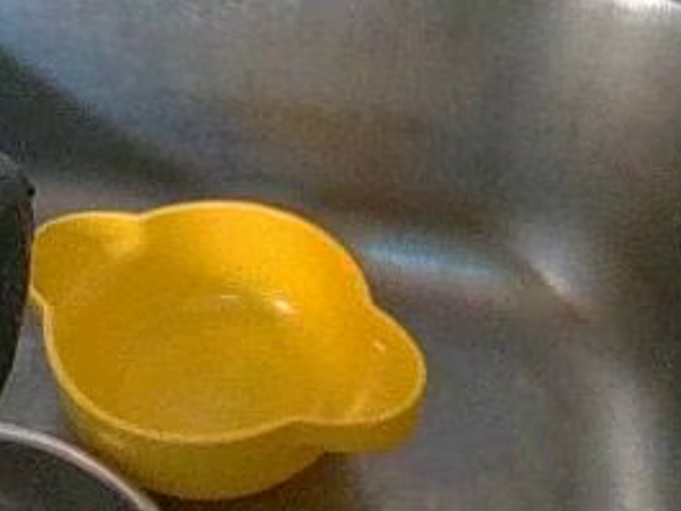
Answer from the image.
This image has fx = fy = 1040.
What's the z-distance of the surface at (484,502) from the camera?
It's roughly 0.347 m from the lens.
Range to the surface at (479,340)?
0.393 m or so.
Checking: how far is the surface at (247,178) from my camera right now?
Around 0.411 m.
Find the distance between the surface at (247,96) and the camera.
0.385 m or so.
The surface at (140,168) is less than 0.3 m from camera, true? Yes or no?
No.
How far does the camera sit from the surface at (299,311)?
Roughly 0.371 m from the viewpoint.
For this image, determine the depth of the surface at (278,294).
The camera is 0.377 m from the surface at (278,294).
